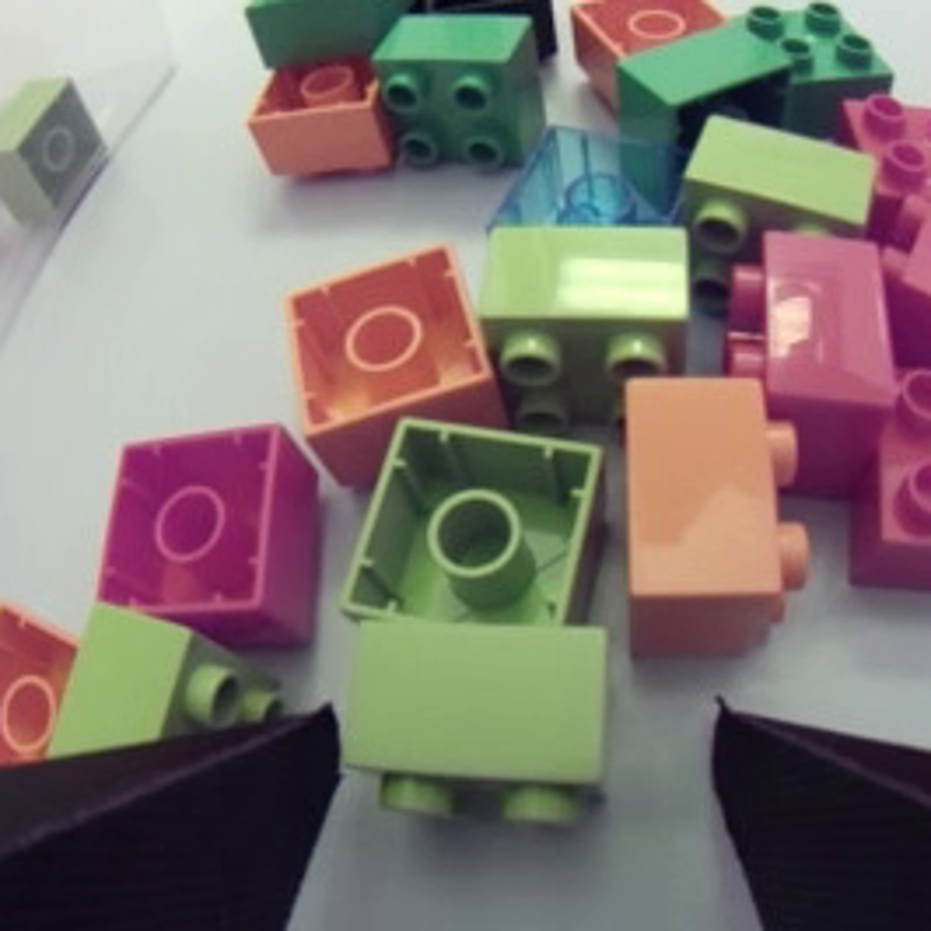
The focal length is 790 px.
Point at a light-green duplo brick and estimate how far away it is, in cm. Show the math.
Position in the image: (481, 694)
Opposite edges: (344, 715), (603, 726)
Size in pixels = √((603 − 344)² + (726 − 715)²) = 259 px
True size ≈ 3.1 cm
Distance = focal length × true size / size in pixels = 790 × 3.1 / 259 = 9.5 cm
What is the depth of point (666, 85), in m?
0.13
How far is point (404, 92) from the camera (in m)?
0.15
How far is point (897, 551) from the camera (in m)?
0.11
